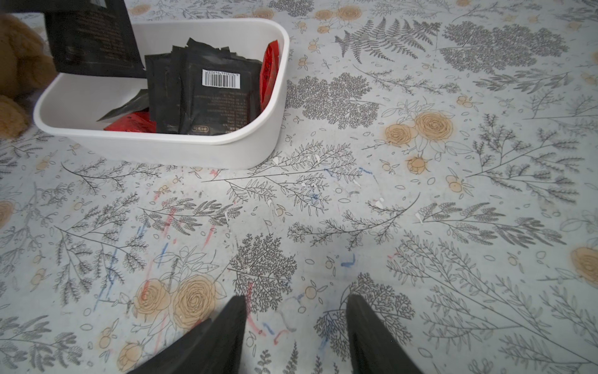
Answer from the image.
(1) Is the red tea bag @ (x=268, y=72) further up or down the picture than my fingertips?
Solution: up
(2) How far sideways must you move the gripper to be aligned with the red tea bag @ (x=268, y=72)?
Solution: left: 3.1 cm
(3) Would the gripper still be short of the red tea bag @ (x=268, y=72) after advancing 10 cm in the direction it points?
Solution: yes
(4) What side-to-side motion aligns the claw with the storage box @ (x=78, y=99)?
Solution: left: 24.8 cm
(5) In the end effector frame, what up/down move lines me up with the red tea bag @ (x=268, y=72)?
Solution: up: 9.0 cm
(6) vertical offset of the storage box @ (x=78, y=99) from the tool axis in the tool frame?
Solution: up: 6.5 cm
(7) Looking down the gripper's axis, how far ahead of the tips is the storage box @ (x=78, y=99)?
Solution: 18.7 cm
